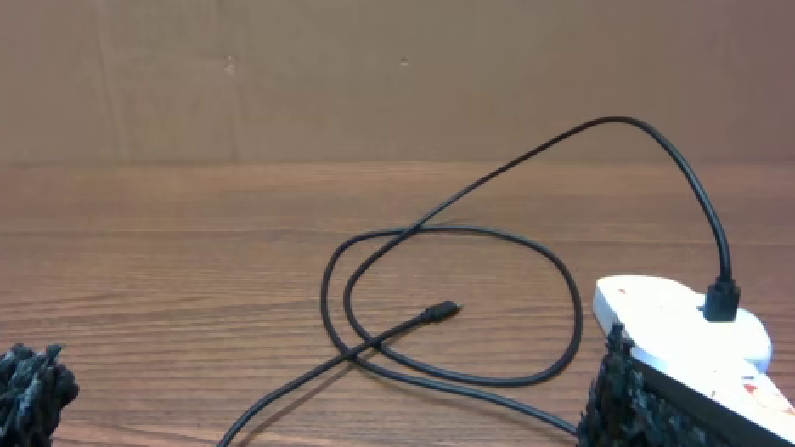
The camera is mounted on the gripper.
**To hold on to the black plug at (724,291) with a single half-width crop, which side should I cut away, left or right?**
left

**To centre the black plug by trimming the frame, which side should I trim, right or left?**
left

